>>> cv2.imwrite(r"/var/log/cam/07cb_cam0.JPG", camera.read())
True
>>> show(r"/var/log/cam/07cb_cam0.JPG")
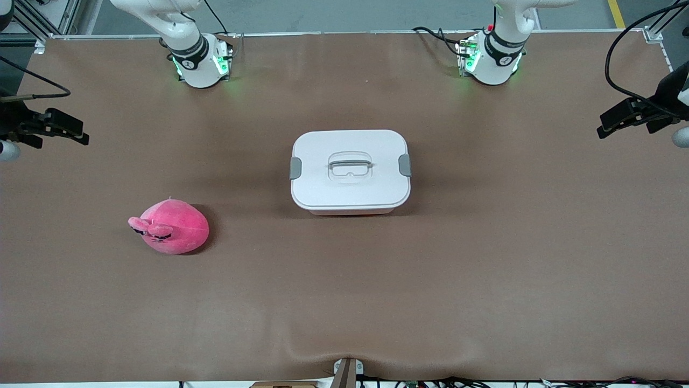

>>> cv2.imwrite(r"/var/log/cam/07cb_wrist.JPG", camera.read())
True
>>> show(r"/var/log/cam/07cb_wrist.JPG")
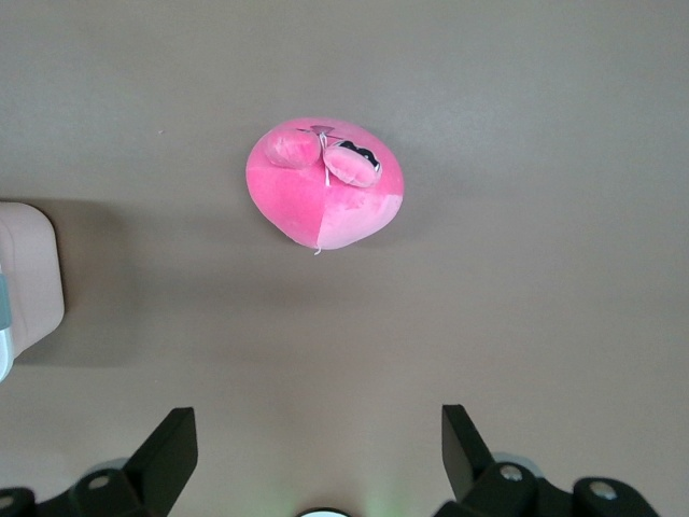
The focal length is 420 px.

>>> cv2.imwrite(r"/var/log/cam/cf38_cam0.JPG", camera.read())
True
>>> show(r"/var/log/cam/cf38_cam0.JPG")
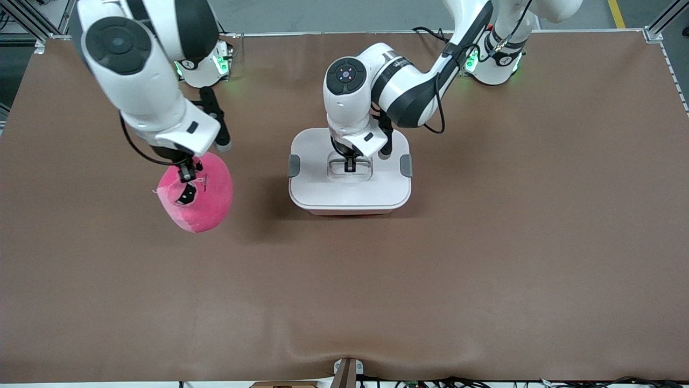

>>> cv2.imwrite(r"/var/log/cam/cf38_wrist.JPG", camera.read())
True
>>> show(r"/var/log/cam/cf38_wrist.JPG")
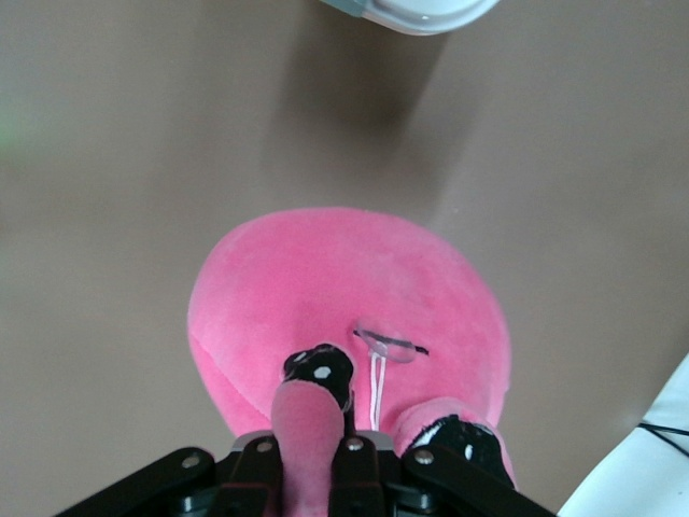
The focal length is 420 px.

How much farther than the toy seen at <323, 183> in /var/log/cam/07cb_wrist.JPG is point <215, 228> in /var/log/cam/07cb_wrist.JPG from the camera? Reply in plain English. Estimated 17.0 cm.
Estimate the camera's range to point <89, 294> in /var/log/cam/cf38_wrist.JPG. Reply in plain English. Maybe 59.2 cm.
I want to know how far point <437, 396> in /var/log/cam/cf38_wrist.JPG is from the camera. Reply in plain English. The camera is 22.2 cm from point <437, 396> in /var/log/cam/cf38_wrist.JPG.
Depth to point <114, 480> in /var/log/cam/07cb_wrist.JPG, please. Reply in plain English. I'd say 10.4 cm.
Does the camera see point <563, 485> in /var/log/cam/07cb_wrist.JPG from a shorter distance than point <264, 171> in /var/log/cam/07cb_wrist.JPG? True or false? false
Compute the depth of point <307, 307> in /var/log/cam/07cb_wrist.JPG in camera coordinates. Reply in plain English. The depth is 61.2 cm.
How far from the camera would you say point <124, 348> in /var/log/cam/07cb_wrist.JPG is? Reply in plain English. About 63.7 cm.
